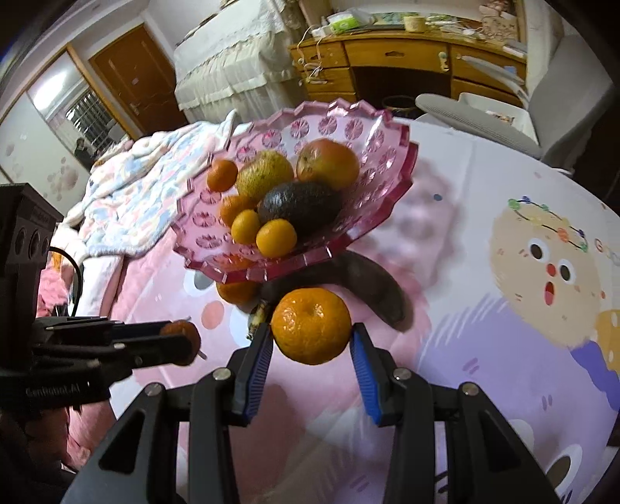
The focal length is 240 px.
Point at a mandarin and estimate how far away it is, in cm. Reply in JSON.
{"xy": [310, 324], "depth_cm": 10.6}
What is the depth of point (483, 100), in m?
0.473
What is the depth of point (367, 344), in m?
0.099
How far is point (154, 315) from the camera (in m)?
0.278
